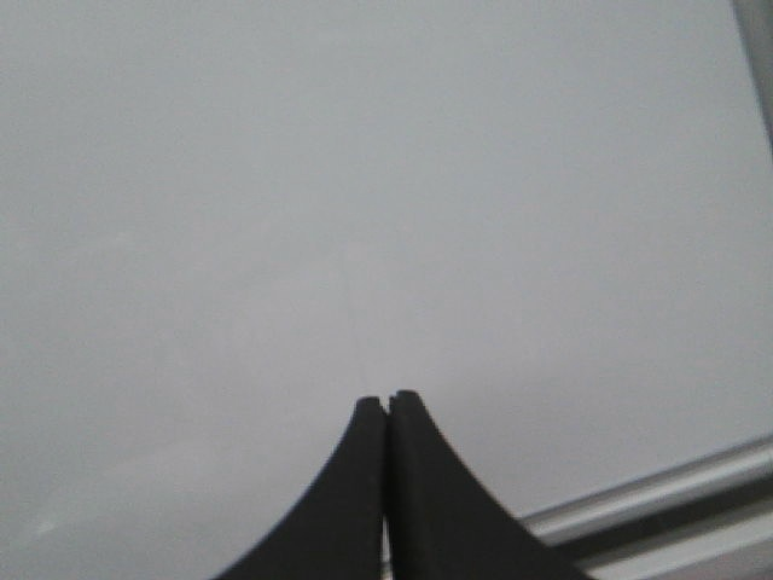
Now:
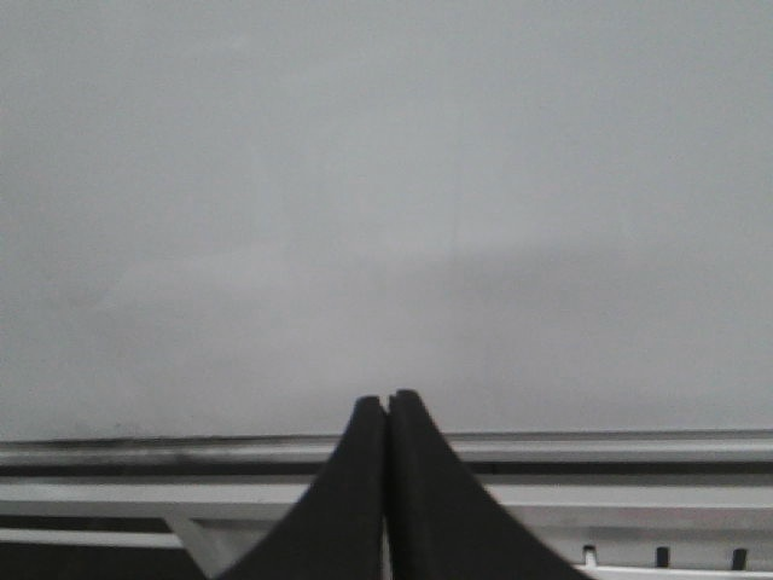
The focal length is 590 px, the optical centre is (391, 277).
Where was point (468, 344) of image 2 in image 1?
hidden
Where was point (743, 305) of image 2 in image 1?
[575, 356]
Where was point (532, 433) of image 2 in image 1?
hidden
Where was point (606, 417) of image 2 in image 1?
[509, 500]
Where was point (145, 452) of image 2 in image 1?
out of view
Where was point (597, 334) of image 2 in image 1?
[466, 416]
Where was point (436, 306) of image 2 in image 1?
[313, 428]
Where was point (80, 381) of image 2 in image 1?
out of view
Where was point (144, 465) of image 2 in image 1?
out of view
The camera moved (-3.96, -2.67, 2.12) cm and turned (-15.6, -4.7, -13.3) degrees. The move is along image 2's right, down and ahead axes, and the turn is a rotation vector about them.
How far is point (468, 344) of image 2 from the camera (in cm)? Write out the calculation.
In image 1: hidden, so can't triangulate
Depth by eye ≈ 27.5 cm
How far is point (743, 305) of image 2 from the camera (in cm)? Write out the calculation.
In image 1: (575, 356)
Lens distortion: small
Without the rotation = (575, 356) rotated by (15.6, 4.7, 13.3) degrees = (622, 243)
Parallax in x = 622 − 743 = -121 px
Pixels from centre = 622 − 391 = 231 px
Depth = (focal length × move right − pixels from centre × move ahead) ÷ parallax = (590 × (-3.96) − 231 × 2.12) ÷ (-121) = (-2336.4 − 489.72) ÷ (-121) = -2826.12 ÷ (-121) = 23.4 cm
